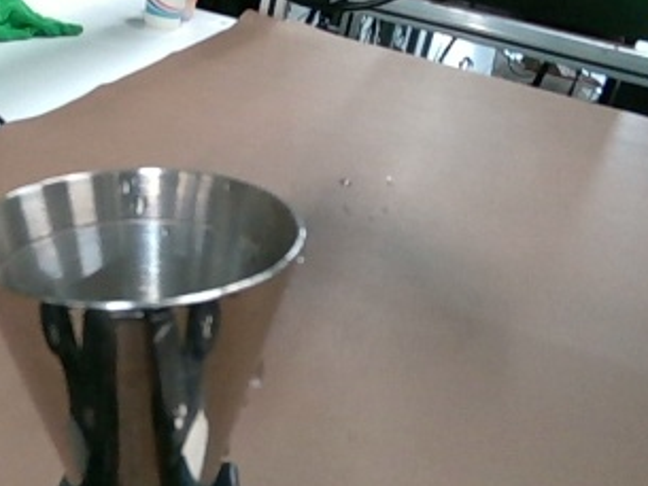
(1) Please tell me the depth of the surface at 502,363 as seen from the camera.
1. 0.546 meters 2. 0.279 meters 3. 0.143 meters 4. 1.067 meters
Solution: 1
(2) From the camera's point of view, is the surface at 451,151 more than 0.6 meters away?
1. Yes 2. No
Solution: 1
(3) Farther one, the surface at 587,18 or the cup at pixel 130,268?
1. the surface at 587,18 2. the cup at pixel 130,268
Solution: 1
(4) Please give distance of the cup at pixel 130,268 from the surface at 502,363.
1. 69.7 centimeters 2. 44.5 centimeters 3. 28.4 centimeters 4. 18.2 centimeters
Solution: 2
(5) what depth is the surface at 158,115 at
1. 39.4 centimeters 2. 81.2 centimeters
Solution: 2
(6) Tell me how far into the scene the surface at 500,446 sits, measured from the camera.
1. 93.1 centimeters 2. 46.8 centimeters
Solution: 2
